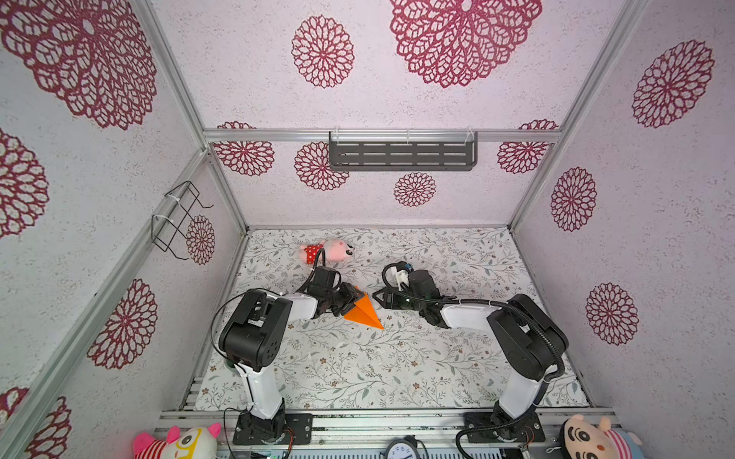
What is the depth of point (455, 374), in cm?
85.1
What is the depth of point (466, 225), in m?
1.267
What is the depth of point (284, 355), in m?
0.886
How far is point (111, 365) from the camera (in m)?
0.630
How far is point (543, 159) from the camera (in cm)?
103.2
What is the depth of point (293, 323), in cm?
95.5
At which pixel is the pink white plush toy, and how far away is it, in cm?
(194, 442), 67.1 cm
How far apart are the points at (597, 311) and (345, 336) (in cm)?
76.0
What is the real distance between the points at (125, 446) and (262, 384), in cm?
41.6
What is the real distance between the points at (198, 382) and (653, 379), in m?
1.210
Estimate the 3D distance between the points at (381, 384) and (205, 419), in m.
0.497
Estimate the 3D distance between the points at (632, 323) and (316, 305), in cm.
81.1
